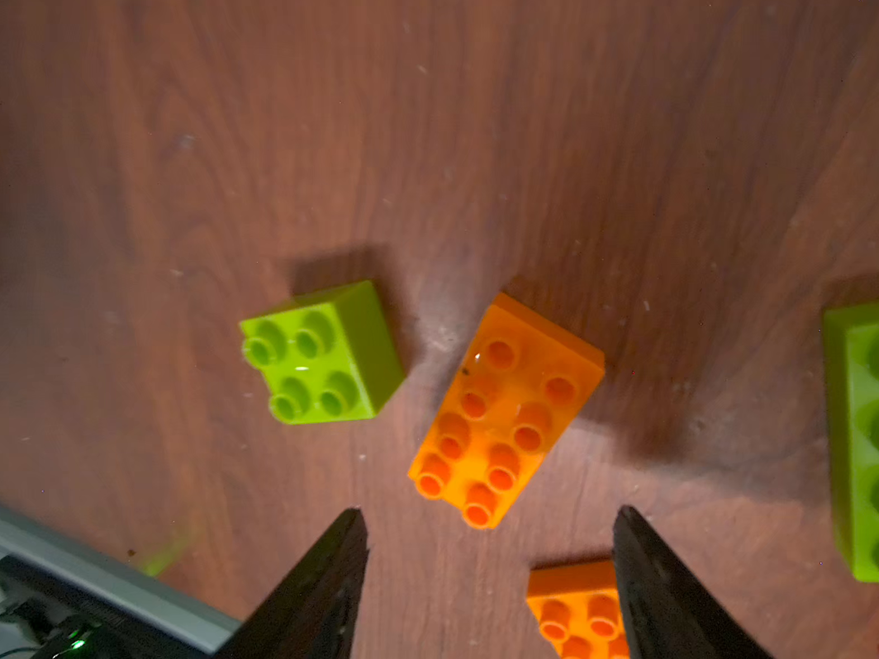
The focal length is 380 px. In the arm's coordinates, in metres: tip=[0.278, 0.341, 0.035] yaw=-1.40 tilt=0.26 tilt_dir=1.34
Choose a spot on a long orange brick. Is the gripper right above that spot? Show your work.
Long orange brick: pixel (508, 413)
Going straight down, the gripper lands at: (504, 498)
Offset right in the picture ≈ 0.000 m
Offset up in the picture ≈ 0.024 m
Picture right, in the arm's axes = (cos(yaw), sin(yaw)) = (cos(-1.40), sin(-1.40)) = (0.170, -0.985)
Picture up, in the arm's axes = (-sin(yaw), cos(yaw)) = (0.985, 0.170)
Move = offset right · picture right + offset up · picture up = 0.000 · (0.170, -0.985) + 0.024 · (0.985, 0.170) = (0.024, 0.004) m
New position = tip + move = (0.278, 0.341) + (0.024, 0.004) = (0.302, 0.345) m
Length of the move = √(0.024² + 0.004²) = 0.024 m
Lined up (within 0.02 m)? 0.024 ≥ 0.02, so no
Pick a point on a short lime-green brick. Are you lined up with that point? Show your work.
Short lime-green brick: pixel (321, 353)
Going straight down, the gripper lands at: (504, 498)
Offset right in the picture ≈ -0.046 m
Offset up in the picture ≈ 0.039 m
Picture right, in the arm's axes = (cos(yaw), sin(yaw)) = (cos(-1.40), sin(-1.40)) = (0.170, -0.985)
Picture up, in the arm's axes = (-sin(yaw), cos(yaw)) = (0.985, 0.170)
Move = offset right · picture right + offset up · picture up = -0.046 · (0.170, -0.985) + 0.039 · (0.985, 0.170) = (0.031, 0.052) m
New position = tip + move = (0.278, 0.341) + (0.031, 0.052) = (0.309, 0.393) m
Length of the move = √(0.031² + 0.052²) = 0.061 m
Lined up (within 0.02 m)? 0.061 ≥ 0.02, so no
